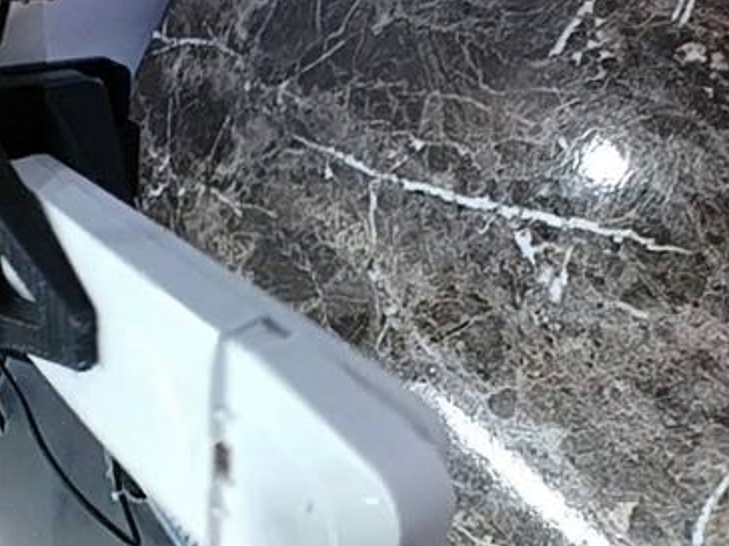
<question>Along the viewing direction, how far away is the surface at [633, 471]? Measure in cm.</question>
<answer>~29.6 centimetres</answer>
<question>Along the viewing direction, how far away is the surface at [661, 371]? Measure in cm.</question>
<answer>~29.5 centimetres</answer>
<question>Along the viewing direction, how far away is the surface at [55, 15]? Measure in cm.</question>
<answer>~58.7 centimetres</answer>
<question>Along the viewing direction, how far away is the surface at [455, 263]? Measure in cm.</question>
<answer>~37.5 centimetres</answer>
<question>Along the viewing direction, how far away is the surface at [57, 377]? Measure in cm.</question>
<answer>~15.4 centimetres</answer>
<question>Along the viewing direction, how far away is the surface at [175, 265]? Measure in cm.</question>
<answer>~11.8 centimetres</answer>
